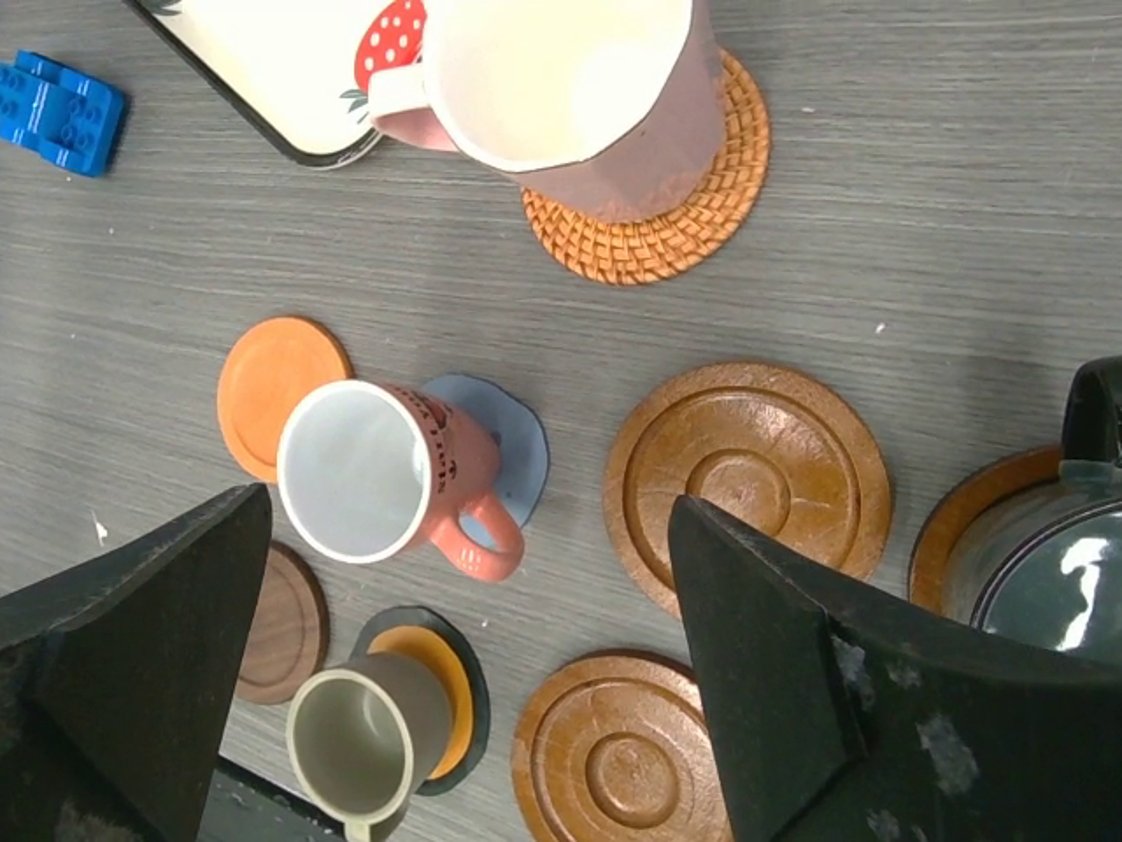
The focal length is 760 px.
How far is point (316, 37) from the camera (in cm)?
39.7
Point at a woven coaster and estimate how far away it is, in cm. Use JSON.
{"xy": [614, 253], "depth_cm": 32.6}
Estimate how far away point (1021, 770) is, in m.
0.055
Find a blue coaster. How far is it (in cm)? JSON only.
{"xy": [521, 456], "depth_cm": 34.8}
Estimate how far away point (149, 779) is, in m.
0.099
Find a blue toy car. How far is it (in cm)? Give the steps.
Location: (56, 109)
Endpoints: (36, 151), (71, 70)
Apparent size = sqrt((71 - 36)^2 + (151 - 70)^2) = 88 px
Physical size ≈ 5.2 cm
Distance = focal length * physical size / apparent size = 760 * 5.2 / 88 = 44.9 cm
